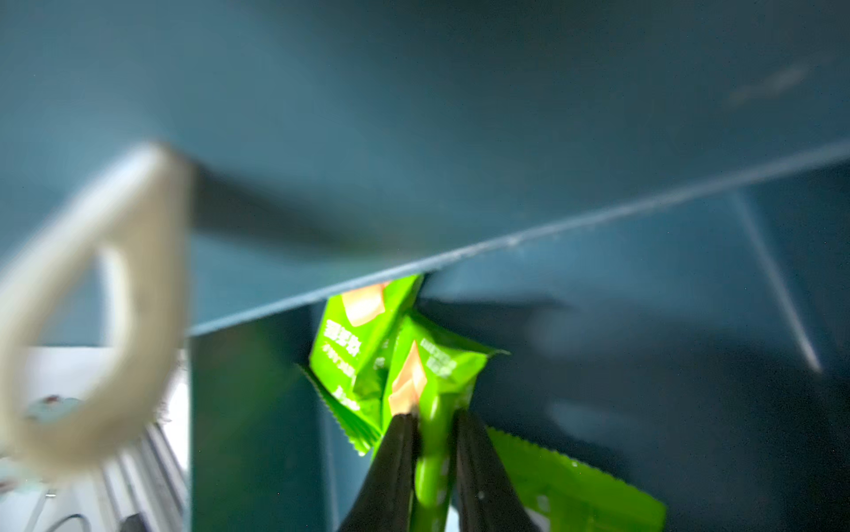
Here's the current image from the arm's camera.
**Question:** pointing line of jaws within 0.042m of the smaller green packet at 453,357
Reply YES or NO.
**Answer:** YES

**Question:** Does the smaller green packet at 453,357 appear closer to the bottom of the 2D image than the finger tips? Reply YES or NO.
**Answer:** NO

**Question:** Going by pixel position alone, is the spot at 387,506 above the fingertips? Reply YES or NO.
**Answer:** NO

